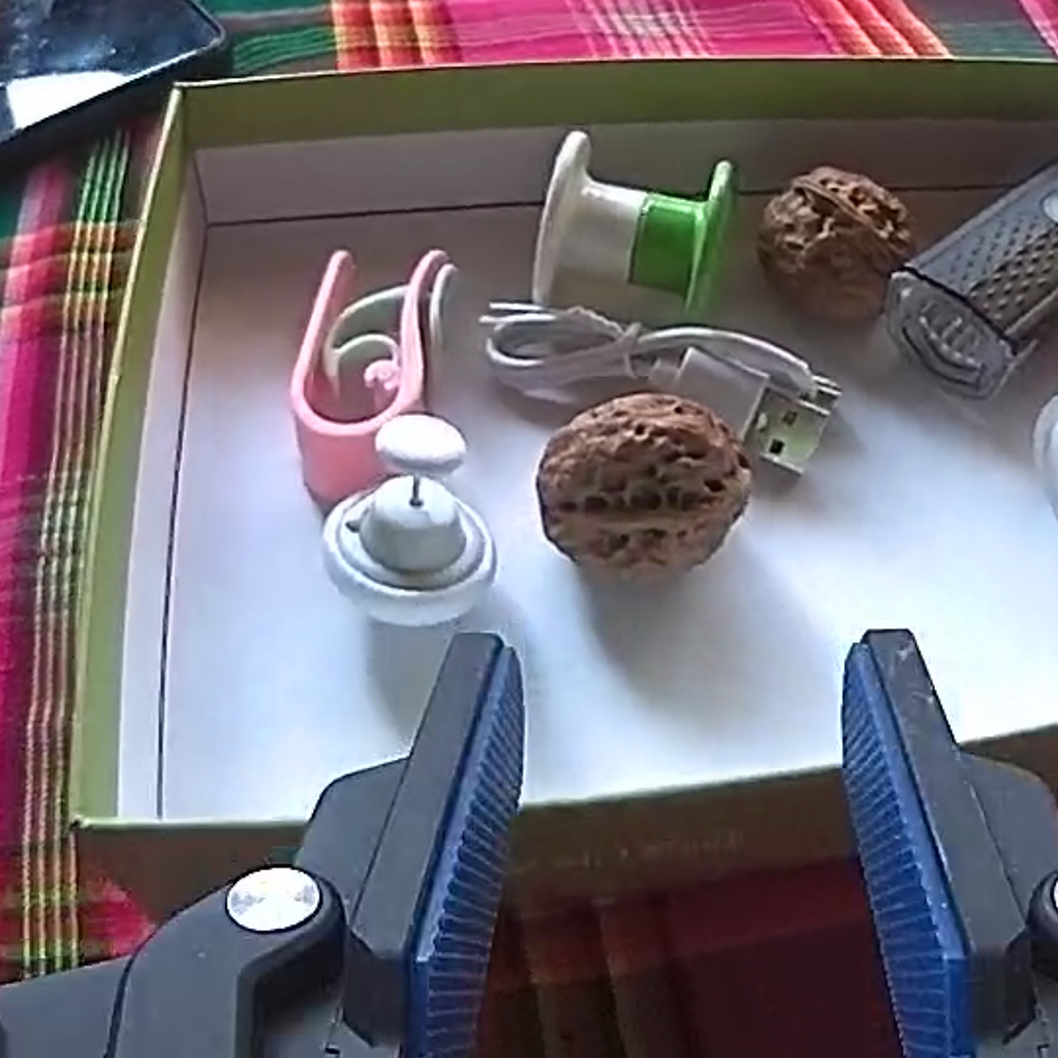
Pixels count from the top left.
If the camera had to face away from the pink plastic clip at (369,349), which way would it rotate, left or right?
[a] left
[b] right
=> [b]
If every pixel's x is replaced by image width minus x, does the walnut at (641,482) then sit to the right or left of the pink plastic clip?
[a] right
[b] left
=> [b]
